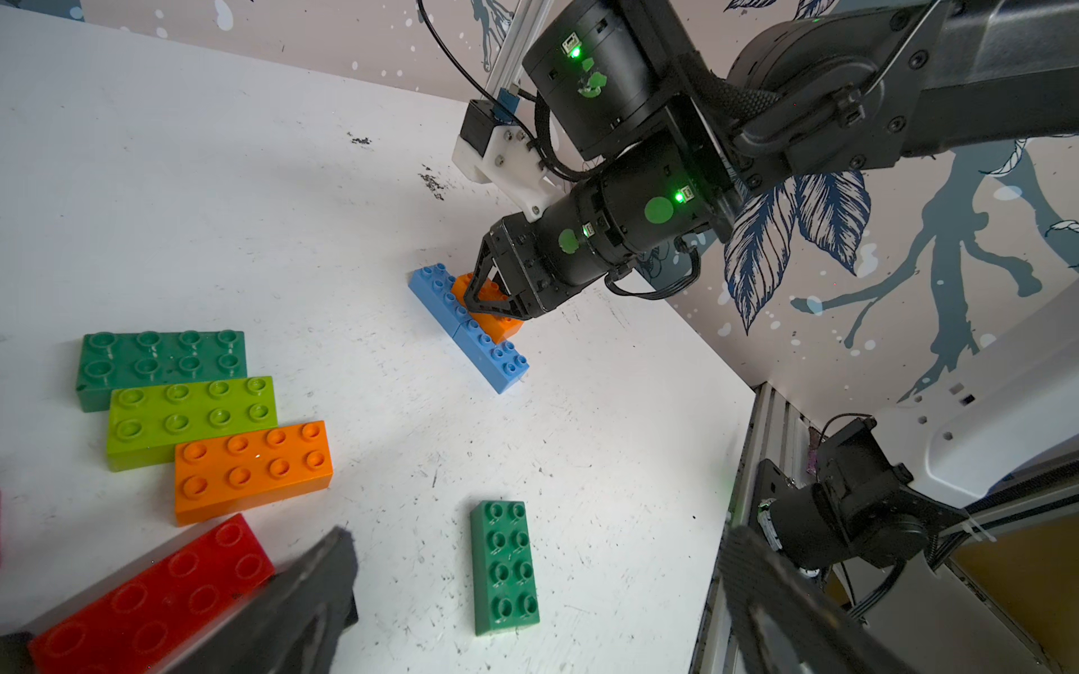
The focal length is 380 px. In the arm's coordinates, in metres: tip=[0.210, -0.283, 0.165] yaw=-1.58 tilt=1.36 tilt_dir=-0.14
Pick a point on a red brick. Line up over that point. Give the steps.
Red brick: at (151, 601)
Where the gripper would land: (378, 663)
Error right in the picture ≈ -0.095 m
Error up in the picture ≈ 0.006 m
Picture right, in the arm's axes = (cos(yaw), sin(yaw)) = (cos(-1.58), sin(-1.58)) = (-0.009, -1.000)
Picture up, in the arm's axes = (-sin(yaw), cos(yaw)) = (1.000, -0.009)
Move = error right × picture right + error up × picture up = -0.095 × (-0.009, -1.000) + 0.006 × (1.000, -0.009) = (0.007, 0.095) m
New position = tip + move = (0.210, -0.283) + (0.007, 0.095) = (0.217, -0.188) m
Length of the move = √(0.007² + 0.095²) = 0.095 m
Already lined up (within 0.02 m)? 0.095 ≥ 0.02, so no
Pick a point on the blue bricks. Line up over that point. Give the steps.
Blue bricks: at (467, 327)
Where the gripper would land: (378, 663)
Error right in the picture ≈ 0.005 m
Error up in the picture ≈ 0.209 m
Picture right, in the arm's axes = (cos(yaw), sin(yaw)) = (cos(-1.58), sin(-1.58)) = (-0.009, -1.000)
Picture up, in the arm's axes = (-sin(yaw), cos(yaw)) = (1.000, -0.009)
Move = error right × picture right + error up × picture up = 0.005 × (-0.009, -1.000) + 0.209 × (1.000, -0.009) = (0.209, -0.007) m
New position = tip + move = (0.210, -0.283) + (0.209, -0.007) = (0.419, -0.290) m
Length of the move = √(0.209² + (-0.007)²) = 0.209 m
Already lined up (within 0.02 m)? 0.209 ≥ 0.02, so no
